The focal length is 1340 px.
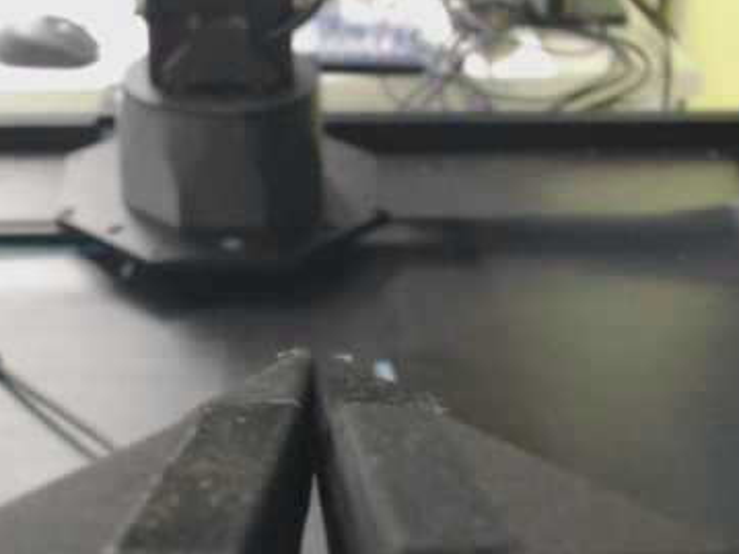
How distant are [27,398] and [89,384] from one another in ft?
0.096

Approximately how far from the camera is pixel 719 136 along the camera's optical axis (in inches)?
35.16

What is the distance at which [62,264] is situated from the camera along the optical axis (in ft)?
2.377

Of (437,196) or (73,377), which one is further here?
(437,196)

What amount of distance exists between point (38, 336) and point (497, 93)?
595 mm

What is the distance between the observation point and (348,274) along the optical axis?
72.2cm

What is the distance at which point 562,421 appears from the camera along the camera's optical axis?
1.993 feet

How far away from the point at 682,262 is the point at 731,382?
12.0 cm

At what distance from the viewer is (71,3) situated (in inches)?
52.85

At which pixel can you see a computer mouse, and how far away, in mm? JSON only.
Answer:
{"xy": [46, 42], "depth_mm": 1175}

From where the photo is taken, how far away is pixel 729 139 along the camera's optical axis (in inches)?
35.19

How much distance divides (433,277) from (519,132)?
0.636 feet

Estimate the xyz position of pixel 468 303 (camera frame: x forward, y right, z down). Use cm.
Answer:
(69.9, 5.1, 1.4)

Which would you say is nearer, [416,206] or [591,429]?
[591,429]

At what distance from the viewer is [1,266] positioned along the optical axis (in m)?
0.720

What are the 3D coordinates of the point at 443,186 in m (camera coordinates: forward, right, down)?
(0.828, 0.045, -0.055)

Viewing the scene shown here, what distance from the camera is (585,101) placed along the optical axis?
1154 millimetres
